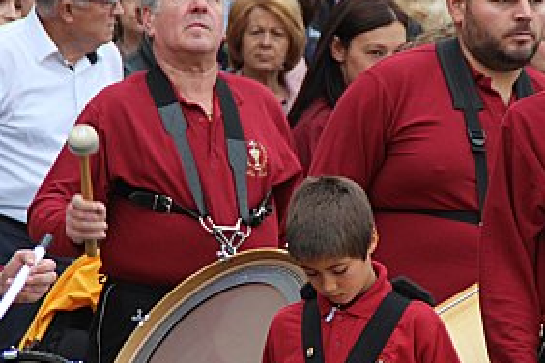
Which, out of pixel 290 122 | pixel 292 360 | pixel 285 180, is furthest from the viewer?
pixel 290 122

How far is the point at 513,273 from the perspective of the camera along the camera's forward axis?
9.55 metres

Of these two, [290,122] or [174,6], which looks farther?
[290,122]

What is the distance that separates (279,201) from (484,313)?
6.42 ft

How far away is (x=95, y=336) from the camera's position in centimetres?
1107

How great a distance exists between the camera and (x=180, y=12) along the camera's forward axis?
11188mm

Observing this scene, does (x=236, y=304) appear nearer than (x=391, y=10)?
Yes

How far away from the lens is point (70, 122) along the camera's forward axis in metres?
12.9

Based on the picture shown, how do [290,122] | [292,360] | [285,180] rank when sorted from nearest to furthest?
[292,360]
[285,180]
[290,122]

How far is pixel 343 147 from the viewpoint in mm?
11019

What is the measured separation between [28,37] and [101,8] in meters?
0.28

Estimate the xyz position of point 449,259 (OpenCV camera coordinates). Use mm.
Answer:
(531, 235, 11008)

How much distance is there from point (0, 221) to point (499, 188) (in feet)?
11.2

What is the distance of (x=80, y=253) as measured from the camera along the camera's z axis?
1078 centimetres

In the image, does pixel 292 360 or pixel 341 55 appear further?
pixel 341 55

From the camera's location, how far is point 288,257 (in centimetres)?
1030

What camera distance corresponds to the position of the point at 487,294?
9532 mm

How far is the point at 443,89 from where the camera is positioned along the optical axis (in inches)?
438

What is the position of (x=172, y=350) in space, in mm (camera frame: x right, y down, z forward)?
(-285, 484, 10504)

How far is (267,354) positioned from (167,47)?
1793mm

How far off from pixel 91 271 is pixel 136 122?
660 mm

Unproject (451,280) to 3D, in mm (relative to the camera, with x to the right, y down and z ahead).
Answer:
(536, 298, 10994)

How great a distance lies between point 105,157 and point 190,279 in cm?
76
